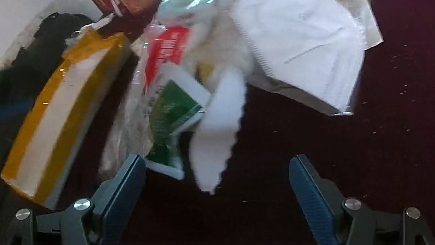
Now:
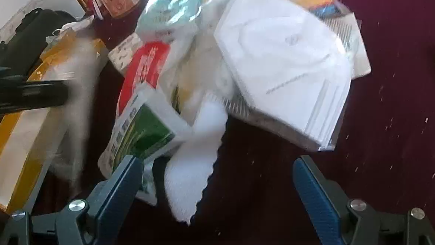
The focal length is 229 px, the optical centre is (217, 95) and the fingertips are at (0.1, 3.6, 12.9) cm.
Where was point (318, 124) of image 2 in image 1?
[335, 91]
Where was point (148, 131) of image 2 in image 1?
[175, 104]
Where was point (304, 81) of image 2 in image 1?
[319, 53]
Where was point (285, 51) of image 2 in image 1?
[300, 26]
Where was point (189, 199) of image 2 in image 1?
[212, 170]
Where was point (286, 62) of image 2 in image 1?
[301, 36]
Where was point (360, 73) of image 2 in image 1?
[372, 43]
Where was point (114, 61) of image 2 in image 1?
[137, 51]
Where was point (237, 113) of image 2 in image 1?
[257, 83]
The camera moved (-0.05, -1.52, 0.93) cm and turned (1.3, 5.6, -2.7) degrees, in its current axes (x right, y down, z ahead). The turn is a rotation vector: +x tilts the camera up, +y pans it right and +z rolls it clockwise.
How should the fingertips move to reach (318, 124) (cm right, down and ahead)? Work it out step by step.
Match in image 1: (335, 91)
Lens distortion: too large to triangulate
Depth: about 13.9 cm
Right of the camera: about 6.6 cm
Down from the camera: about 1.9 cm
Offset = (right, down, depth) - fingertips = (6.6, 1.9, 13.9) - (0.1, 3.6, 12.9) = (6.5, -1.7, 1.0) cm
Is that point where the fingertips would close? no
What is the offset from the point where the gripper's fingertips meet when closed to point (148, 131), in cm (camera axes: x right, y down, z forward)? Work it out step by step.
Match in image 1: (175, 104)
Lens distortion: small
Corrected for the turn = (175, 104) rotated by (-1.3, -5.6, 2.7) degrees = (151, 107)
Disparity in y = 107 - 131 = -24 px
Pixels from centre = 107 - 95 = 12 px
Depth = (focal length * move down - pixels from centre * move ahead) / disparity = (229 * (-1.52) - 12 * 0.93) / (-24) = (-348.08 - 11.16) / (-24) = -359.24 / (-24) = 15.0 cm
Right of the camera: about -4.7 cm
Down from the camera: about 2.4 cm
Offset = (right, down, depth) - fingertips = (-4.7, 2.4, 15.0) - (0.1, 3.6, 12.9) = (-4.8, -1.2, 2.1) cm
Is that point where the fingertips would close? no
